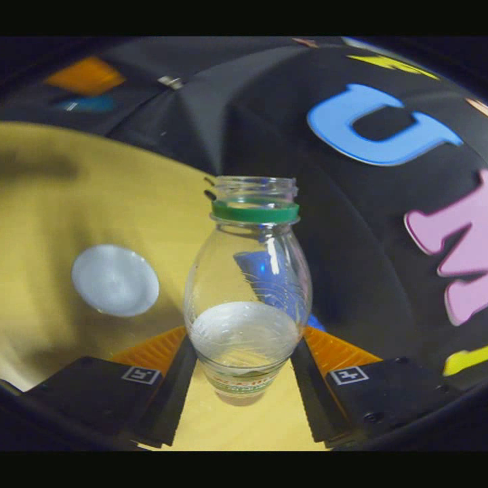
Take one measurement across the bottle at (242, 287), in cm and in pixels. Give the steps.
Actual size ≈ 6.2 cm
Endpoints: (186, 287), (311, 287)
Size in the image = 311 − 186 = 125 px
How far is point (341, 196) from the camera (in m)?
0.40
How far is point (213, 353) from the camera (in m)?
0.10
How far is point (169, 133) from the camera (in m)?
0.49
